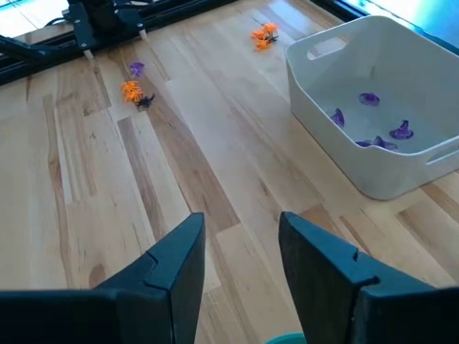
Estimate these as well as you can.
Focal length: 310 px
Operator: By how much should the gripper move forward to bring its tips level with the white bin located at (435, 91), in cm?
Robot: 25.1 centimetres.
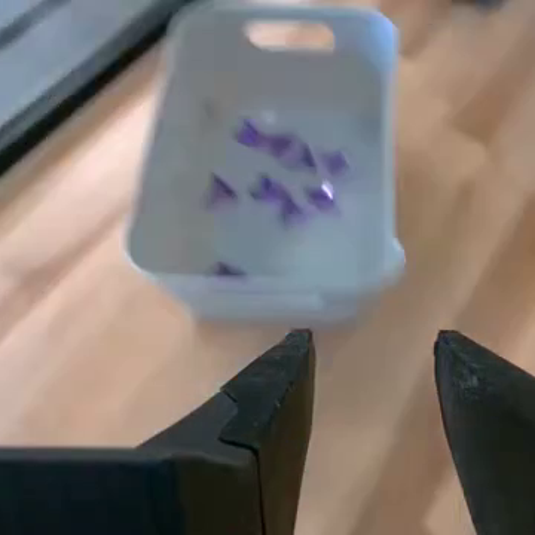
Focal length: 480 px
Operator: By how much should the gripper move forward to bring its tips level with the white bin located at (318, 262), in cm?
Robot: 21.1 centimetres.
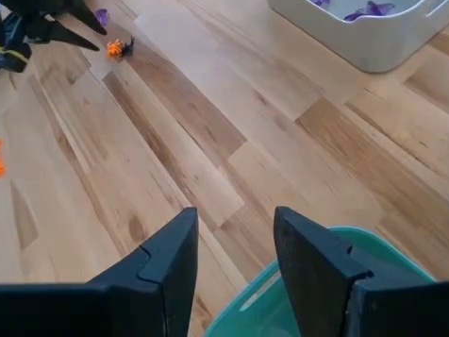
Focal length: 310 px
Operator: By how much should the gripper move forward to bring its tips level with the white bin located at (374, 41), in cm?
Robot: 16.8 centimetres.
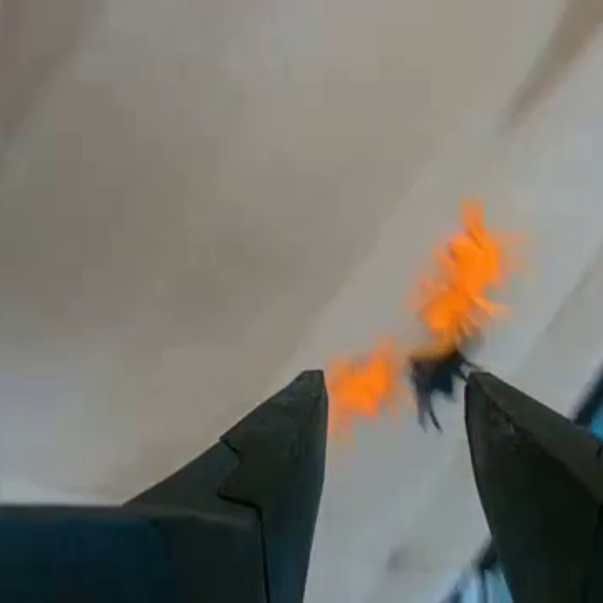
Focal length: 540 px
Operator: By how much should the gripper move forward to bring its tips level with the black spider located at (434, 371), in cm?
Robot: 5.9 centimetres.
